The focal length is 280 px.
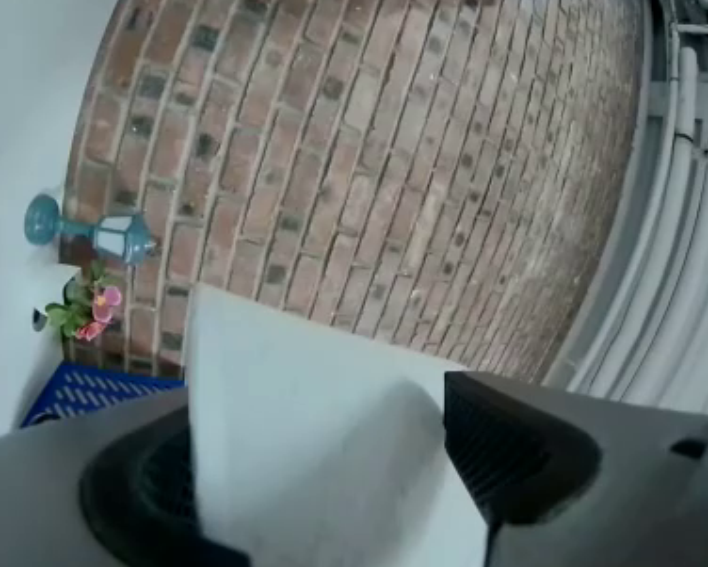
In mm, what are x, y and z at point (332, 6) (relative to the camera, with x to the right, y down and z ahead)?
(-35, -481, 356)

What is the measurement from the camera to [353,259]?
58.3 cm

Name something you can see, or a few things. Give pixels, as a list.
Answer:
- shade wall (304, 556)

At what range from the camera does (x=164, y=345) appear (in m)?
0.504

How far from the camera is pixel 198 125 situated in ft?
1.222

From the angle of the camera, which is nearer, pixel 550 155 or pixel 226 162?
pixel 226 162

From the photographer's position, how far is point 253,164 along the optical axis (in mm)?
433

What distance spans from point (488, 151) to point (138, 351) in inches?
35.17

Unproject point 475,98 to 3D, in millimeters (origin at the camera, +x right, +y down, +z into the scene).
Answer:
(283, -411, 535)

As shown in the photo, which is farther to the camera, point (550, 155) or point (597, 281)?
point (597, 281)

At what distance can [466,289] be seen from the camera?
755 mm

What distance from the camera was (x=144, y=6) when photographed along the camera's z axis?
24.9cm

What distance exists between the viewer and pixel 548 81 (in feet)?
1.948

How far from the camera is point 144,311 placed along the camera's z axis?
461 mm

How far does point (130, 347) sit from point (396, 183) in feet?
2.069

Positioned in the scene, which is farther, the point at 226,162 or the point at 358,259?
the point at 358,259

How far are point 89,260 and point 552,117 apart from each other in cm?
116.1

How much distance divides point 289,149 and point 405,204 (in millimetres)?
266
